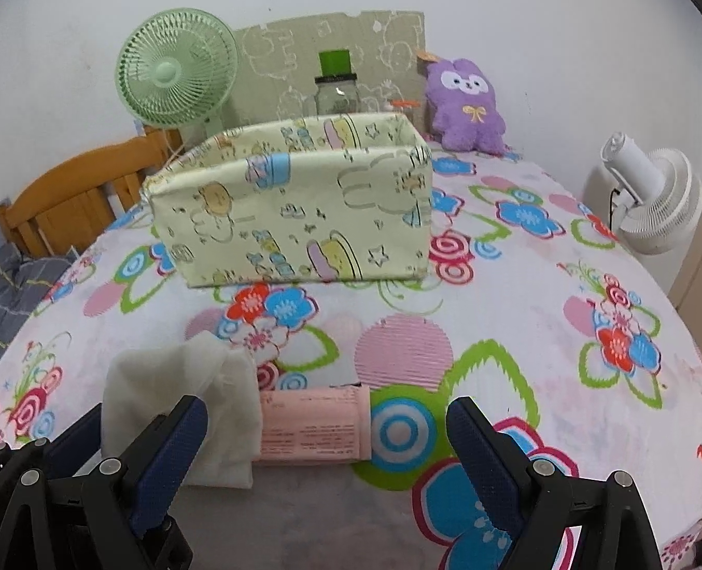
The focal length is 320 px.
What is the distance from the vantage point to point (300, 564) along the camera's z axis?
0.09 metres

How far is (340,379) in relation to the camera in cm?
16.7

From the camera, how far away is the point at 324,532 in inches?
4.07

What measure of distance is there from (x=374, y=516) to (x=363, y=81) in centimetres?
68.2

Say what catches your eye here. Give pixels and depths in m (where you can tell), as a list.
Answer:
- pink tissue pack (313, 426): 0.139 m
- white fan (650, 196)
- purple plush (466, 105): 0.465 m

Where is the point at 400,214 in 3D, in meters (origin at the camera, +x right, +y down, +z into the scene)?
(0.031, -0.044, 0.193)

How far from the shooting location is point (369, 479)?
122 mm

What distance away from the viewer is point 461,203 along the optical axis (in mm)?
328

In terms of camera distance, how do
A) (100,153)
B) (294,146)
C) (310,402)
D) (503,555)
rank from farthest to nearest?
(100,153), (294,146), (310,402), (503,555)

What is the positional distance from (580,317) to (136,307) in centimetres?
35.5

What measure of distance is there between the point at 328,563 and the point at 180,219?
21.6 centimetres

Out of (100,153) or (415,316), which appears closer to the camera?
(415,316)

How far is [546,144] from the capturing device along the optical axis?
59.8cm

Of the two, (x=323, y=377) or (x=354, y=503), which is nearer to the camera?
(x=354, y=503)

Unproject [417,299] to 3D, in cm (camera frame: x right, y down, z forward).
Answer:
(4.5, 1.0, 21.3)

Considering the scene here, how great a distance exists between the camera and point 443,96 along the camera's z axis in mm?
480

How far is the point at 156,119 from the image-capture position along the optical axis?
0.40 meters

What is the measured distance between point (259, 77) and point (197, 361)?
0.64m
